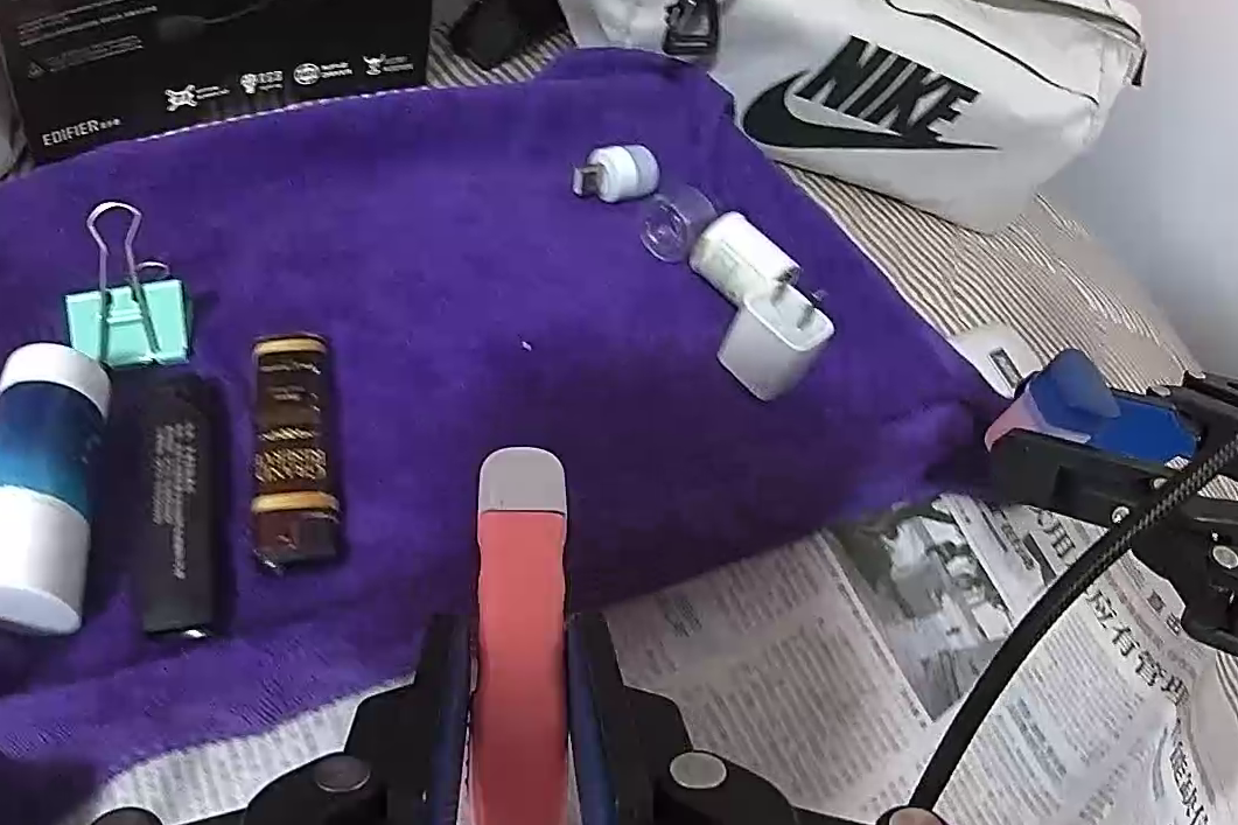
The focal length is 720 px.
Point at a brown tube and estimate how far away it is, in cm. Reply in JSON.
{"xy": [291, 452], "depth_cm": 19.1}
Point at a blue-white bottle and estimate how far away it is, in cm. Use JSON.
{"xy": [32, 487], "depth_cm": 14.8}
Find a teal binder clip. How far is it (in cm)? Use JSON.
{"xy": [130, 319], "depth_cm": 20.5}
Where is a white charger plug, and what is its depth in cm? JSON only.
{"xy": [771, 341], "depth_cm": 22.3}
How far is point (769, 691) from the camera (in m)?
0.18
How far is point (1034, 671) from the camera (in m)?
0.19
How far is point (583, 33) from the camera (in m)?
0.33
